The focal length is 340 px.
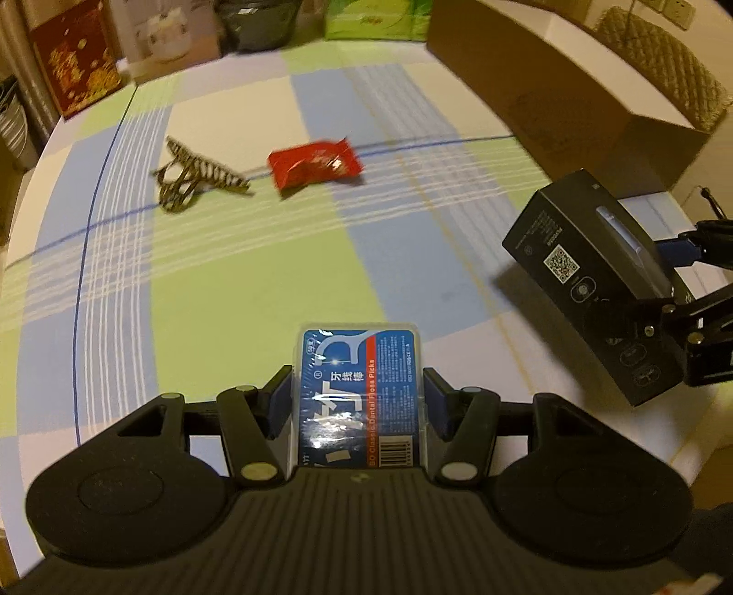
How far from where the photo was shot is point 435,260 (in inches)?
9.20

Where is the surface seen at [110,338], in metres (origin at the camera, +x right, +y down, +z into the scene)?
(-0.172, 0.033, 0.189)

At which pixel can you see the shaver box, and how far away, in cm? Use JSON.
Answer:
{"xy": [591, 284], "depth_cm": 14.0}

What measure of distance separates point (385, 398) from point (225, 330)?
0.388ft

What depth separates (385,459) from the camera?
0.386 ft

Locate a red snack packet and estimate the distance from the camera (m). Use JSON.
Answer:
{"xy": [314, 163], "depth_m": 0.249}

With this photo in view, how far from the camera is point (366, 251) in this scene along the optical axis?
0.768 feet

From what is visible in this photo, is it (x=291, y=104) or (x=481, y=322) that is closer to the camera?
(x=481, y=322)

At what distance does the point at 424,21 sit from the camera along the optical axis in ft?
1.290

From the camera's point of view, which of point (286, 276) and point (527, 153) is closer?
point (286, 276)

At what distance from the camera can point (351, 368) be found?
136 millimetres

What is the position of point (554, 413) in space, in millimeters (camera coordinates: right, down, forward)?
(53, 33, 78)

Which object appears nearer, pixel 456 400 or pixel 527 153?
pixel 456 400

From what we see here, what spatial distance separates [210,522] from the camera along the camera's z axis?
0.043 m

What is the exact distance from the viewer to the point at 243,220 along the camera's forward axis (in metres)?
0.243

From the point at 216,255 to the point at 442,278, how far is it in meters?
0.159

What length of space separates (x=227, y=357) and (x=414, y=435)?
0.123 m

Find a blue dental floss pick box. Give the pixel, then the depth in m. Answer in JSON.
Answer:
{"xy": [360, 389], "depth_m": 0.131}

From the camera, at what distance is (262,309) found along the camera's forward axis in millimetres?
208

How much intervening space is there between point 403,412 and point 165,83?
488 millimetres
